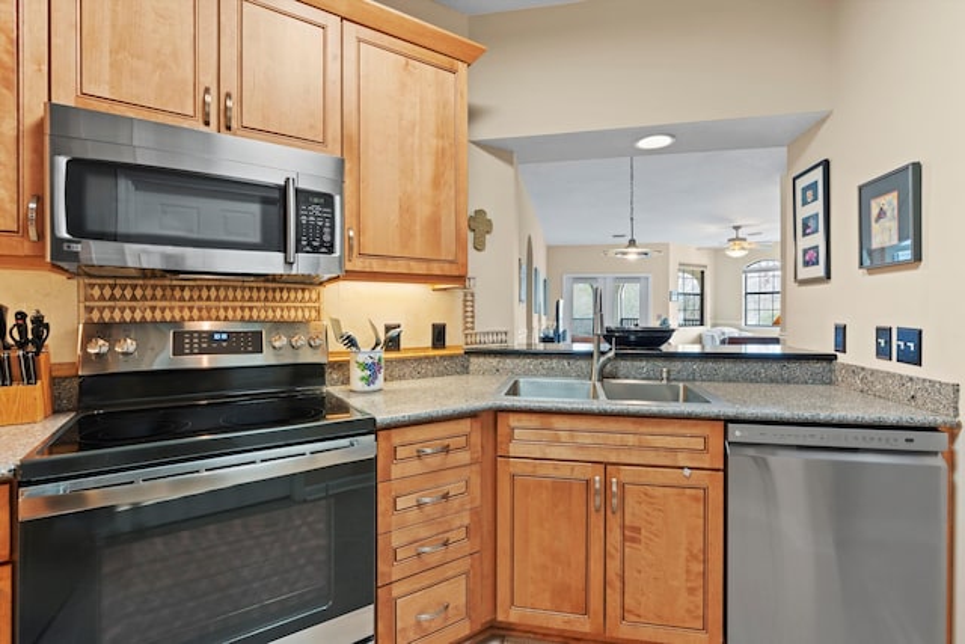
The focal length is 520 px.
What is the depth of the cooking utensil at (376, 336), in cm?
208.1
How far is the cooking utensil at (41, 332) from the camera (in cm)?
146.3
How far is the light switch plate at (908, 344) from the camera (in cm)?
165.1
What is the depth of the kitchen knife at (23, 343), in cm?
143.2
